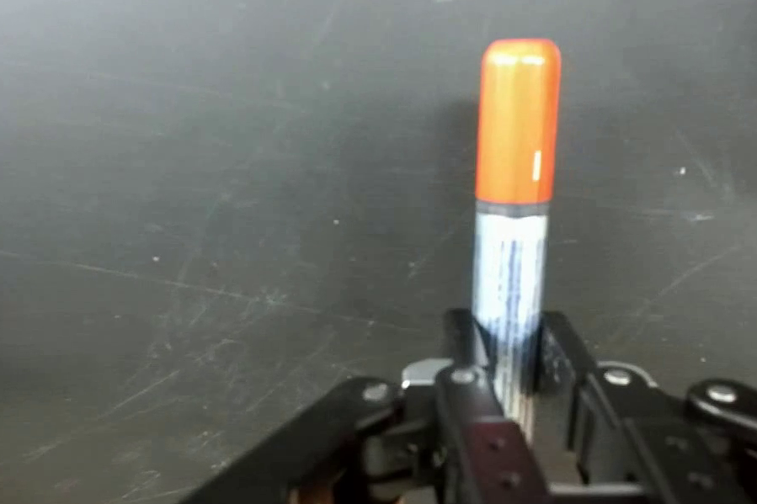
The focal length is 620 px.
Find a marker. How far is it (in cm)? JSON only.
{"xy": [523, 67], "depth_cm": 14.0}
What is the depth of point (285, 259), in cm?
21.4
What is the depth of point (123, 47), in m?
0.190
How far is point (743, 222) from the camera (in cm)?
20.0
